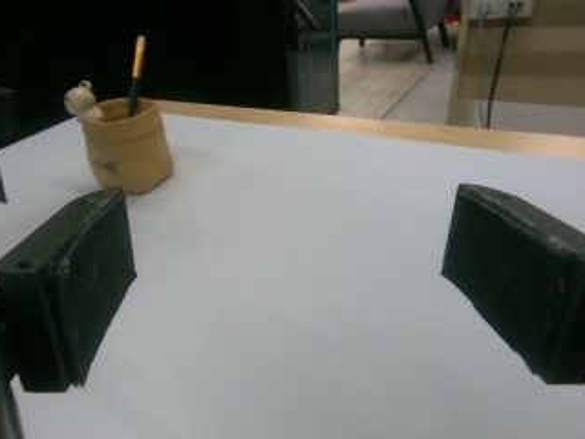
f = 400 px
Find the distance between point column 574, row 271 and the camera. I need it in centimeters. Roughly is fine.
Around 7 cm.
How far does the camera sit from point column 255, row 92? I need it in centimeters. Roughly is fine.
Its depth is about 155 cm.
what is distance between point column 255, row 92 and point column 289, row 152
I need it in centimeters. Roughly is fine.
approx 120 cm
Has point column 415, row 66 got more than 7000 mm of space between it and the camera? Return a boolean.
false
